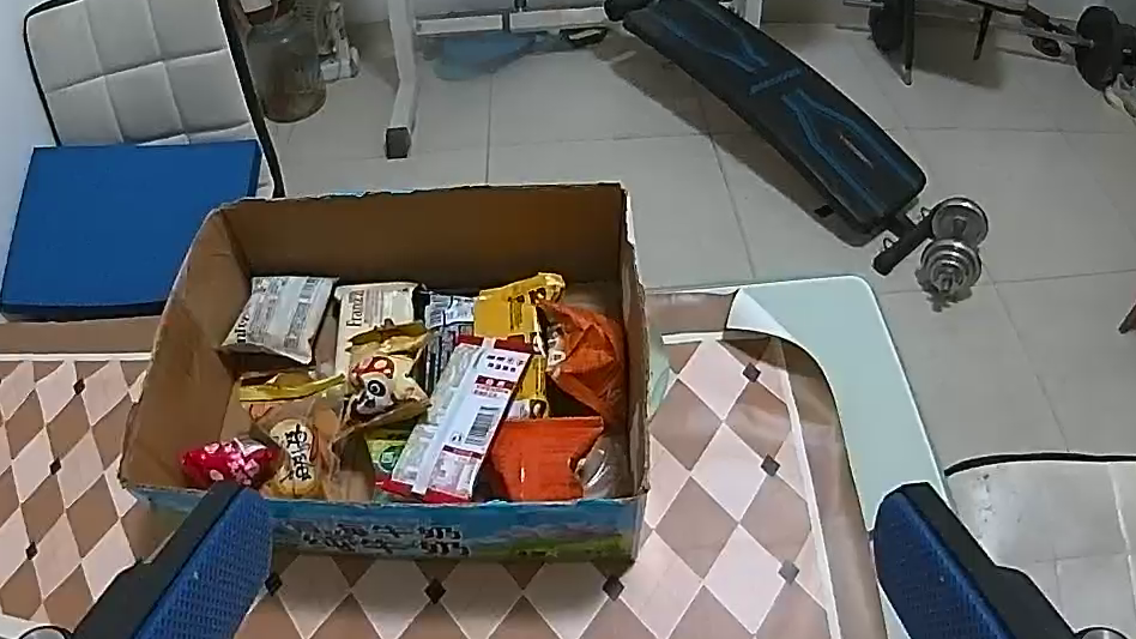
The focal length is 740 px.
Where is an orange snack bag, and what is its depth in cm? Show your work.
Position in the image: (531, 456)
Opposite edges: (487, 458), (580, 458)
Span in the image = 580 − 487 = 93 px
Physical span ≈ 6.0 cm
Distance from the camera = focal length × physical span / span in the image = 740 × 6.0 / 93 = 47.7 cm
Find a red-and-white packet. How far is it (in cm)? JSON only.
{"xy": [439, 466], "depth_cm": 45.3}
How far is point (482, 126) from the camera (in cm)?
196.6
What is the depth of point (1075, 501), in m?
0.736
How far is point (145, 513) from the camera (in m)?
0.492
